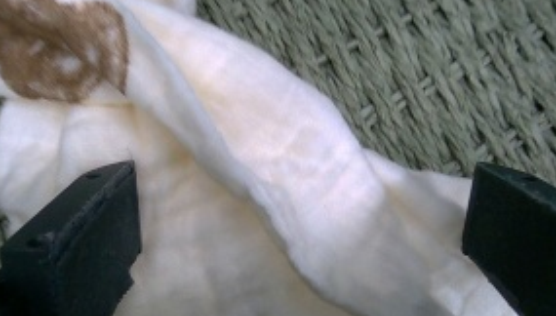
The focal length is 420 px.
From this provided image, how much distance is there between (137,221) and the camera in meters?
0.097

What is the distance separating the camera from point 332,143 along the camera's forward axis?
0.322ft

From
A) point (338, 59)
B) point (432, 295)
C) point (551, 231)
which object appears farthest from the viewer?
point (338, 59)

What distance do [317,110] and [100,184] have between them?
50 mm

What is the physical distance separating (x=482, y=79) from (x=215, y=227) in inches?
3.69

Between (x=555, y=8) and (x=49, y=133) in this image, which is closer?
(x=49, y=133)

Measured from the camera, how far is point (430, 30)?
13.5cm

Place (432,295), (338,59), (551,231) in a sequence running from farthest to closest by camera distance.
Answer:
1. (338,59)
2. (432,295)
3. (551,231)

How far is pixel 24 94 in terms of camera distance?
10.2 cm

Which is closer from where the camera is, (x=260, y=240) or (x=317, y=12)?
(x=260, y=240)

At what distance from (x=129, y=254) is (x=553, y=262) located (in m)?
0.083

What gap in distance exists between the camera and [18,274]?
0.062m

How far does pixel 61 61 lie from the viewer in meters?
0.104

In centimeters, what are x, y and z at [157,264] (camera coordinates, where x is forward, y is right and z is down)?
(10.1, -2.9, 2.6)

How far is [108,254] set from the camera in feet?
0.266

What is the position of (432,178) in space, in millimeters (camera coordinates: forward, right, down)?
(105, 38, 5)

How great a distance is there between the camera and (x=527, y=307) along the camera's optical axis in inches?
3.15

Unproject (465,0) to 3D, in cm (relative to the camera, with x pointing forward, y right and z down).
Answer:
(13.7, 6.0, -5.0)

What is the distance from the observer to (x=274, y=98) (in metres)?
0.100

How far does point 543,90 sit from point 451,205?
2.35 inches

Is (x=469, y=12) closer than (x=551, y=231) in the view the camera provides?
No

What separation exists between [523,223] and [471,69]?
0.067 meters
